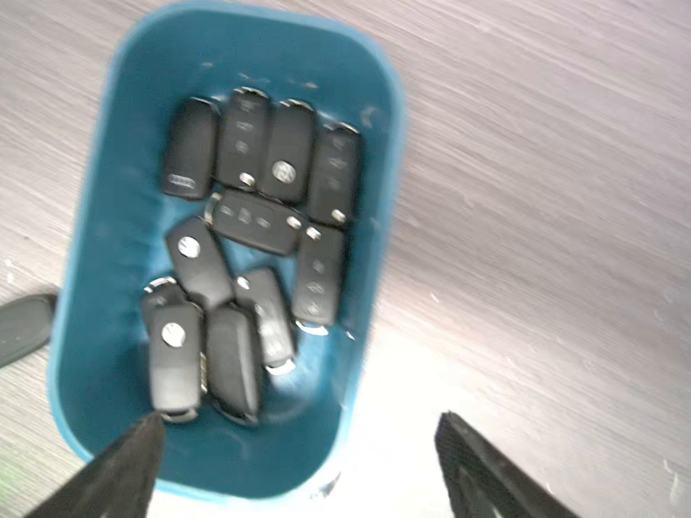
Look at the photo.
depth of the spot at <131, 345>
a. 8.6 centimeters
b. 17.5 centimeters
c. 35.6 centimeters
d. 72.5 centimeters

b

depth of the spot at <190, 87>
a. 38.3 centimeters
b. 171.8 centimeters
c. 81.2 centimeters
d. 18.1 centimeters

d

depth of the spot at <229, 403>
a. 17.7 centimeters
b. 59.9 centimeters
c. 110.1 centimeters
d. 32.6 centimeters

a

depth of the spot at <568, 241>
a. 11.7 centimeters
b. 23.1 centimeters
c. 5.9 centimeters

b

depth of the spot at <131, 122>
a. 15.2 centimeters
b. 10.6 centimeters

a

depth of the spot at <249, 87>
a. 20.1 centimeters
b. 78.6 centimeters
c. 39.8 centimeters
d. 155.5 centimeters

a

